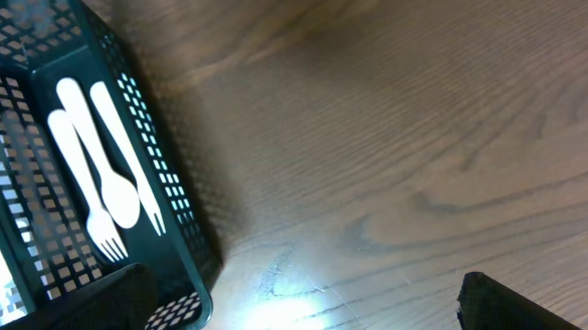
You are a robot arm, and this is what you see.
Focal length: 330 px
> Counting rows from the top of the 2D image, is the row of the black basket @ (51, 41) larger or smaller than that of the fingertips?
smaller
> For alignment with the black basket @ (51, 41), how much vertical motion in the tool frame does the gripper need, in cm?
up by 5.9 centimeters
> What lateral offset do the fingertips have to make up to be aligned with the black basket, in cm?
left by 23.7 centimeters
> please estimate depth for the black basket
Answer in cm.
30.0 centimeters
